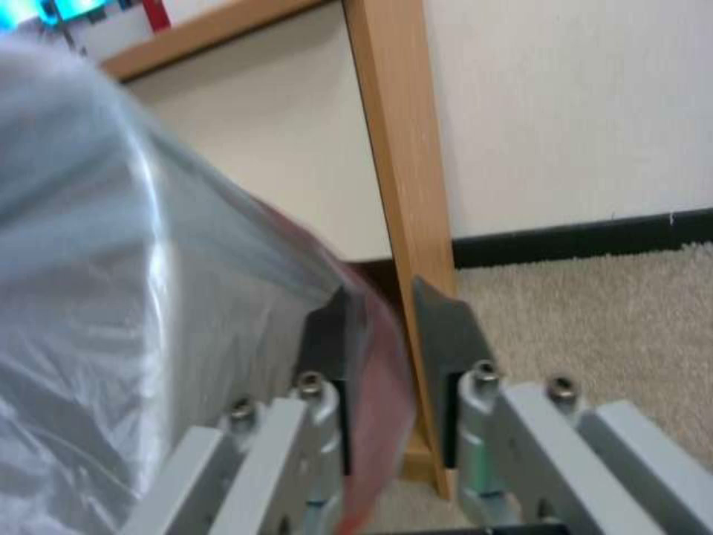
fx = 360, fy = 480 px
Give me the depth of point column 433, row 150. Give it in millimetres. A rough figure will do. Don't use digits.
four hundred seventy-three millimetres
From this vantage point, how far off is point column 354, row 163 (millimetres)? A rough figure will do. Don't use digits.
two hundred fifty-six millimetres
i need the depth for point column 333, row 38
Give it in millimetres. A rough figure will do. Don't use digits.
two hundred eighteen millimetres
